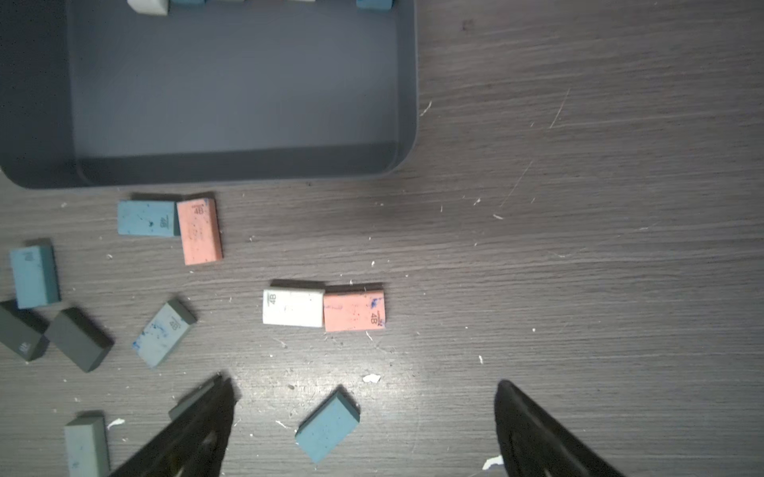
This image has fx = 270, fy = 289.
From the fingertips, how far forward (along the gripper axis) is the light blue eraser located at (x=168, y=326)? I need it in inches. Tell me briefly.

Approximately 3.6 in.

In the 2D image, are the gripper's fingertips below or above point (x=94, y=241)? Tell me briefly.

The gripper's fingertips appear below point (x=94, y=241) in the 2D image.

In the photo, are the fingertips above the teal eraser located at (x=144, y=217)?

No.

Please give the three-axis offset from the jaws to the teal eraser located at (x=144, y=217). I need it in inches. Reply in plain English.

6.8 in left, 0.4 in up and 4.9 in forward in the gripper frame.

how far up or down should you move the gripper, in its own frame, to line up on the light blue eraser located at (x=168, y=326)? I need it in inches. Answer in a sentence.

For the arm to point straight at the light blue eraser located at (x=168, y=326), its up/down shift in gripper coordinates is 2.4 in down.

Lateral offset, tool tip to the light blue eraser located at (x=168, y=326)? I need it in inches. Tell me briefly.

6.2 in left, more or less.

